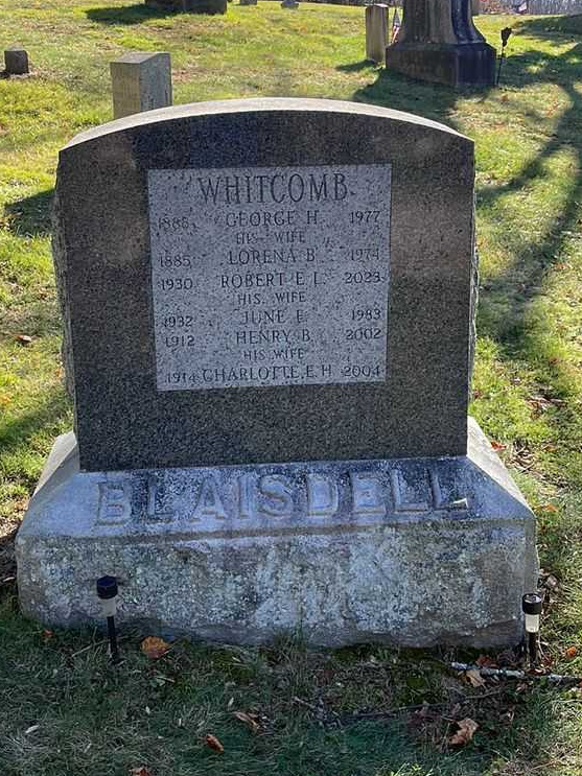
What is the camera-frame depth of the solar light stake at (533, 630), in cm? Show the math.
Opposite edges: (532, 592), (532, 668)
Actual span parallel to the image plane ~ 29.3 cm
Apparent span = 668 - 592 = 76 px
Focal length ~ 890 px
Distance = focal length * actual span / apparent span = 890 * 29.3 / 76 = 343.1 cm
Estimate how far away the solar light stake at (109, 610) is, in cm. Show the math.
Opposite edges: (111, 576), (112, 661)
Actual span parallel to the image plane ~ 31.8 cm
Apparent span = sqrt((112 - 111)**2 + (661 - 576)**2) = 85 px
Distance = focal length * actual span / apparent span = 890 * 31.8 / 85 = 333.0 cm
